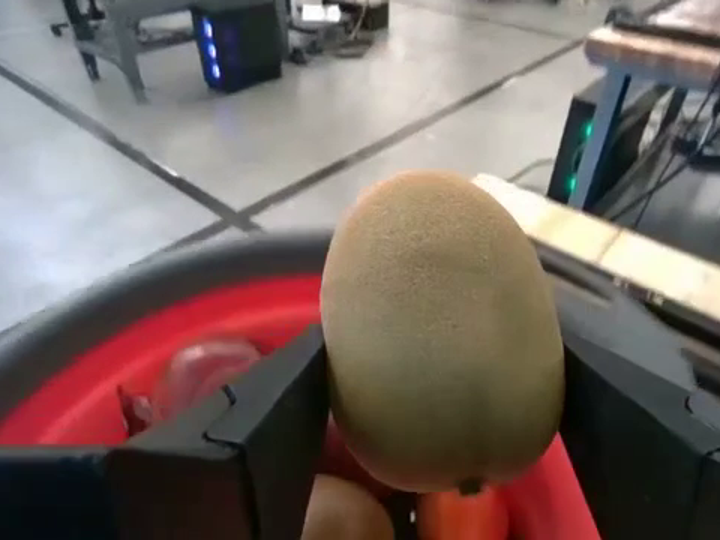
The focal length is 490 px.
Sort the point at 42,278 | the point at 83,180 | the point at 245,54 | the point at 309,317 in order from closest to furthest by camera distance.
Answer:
the point at 309,317 < the point at 42,278 < the point at 83,180 < the point at 245,54

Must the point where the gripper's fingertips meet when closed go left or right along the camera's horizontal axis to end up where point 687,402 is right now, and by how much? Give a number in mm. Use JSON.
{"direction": "right", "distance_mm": 29}

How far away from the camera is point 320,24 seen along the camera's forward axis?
3.808 m

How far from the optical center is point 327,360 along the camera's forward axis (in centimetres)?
9.5

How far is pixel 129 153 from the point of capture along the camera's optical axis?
257.5cm

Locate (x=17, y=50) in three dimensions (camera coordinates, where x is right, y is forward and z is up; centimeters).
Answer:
(-253.5, 379.4, 163.1)

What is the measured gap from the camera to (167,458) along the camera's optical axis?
0.045m

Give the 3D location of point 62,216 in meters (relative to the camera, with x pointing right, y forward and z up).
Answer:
(-1.259, 2.151, 0.225)

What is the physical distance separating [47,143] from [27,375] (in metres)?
3.038

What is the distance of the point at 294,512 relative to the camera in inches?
3.22

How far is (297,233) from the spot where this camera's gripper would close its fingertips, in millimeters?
90

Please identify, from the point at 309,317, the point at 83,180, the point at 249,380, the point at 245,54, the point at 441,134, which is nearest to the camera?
the point at 249,380

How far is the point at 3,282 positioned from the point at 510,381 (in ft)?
7.167

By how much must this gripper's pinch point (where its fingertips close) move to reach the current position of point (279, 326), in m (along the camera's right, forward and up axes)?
(-0.048, 0.075, -0.001)

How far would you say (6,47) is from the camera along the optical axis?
12.521ft

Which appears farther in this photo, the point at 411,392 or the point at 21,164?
the point at 21,164

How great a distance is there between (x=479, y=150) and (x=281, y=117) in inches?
46.57

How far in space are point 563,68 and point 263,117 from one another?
2317 mm

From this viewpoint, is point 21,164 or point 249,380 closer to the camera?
point 249,380

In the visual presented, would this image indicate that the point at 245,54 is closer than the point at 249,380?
No

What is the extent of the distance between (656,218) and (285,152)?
1.794 m

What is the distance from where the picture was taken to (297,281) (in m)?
0.181

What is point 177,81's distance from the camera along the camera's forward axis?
3.344 meters

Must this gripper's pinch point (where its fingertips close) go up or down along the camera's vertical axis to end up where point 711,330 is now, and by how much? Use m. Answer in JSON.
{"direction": "down", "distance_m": 0.034}

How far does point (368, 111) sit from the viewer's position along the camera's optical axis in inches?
117.29

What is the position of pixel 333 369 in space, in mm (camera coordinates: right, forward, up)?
(-5, 92, -19)

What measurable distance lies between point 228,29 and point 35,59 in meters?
1.669
